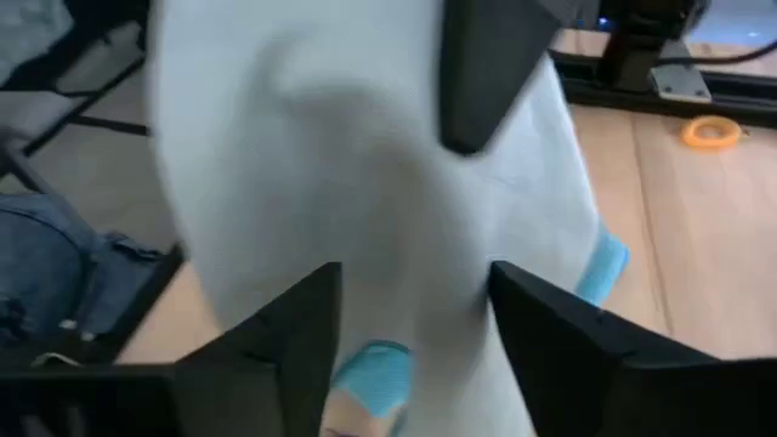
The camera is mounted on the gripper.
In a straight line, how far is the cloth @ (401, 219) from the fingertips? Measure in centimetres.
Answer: 2.1 centimetres
